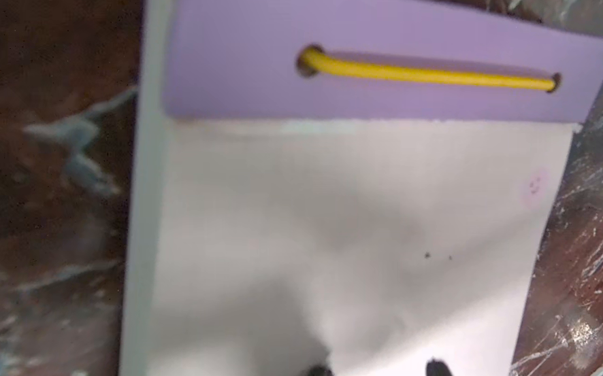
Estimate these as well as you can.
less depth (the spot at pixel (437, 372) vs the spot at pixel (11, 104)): The spot at pixel (11, 104).
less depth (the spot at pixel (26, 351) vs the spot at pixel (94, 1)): The spot at pixel (94, 1).
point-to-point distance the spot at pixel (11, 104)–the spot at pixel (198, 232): 2.9 cm.
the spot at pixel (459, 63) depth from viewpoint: 7.1 cm.
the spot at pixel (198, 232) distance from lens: 7.0 cm.
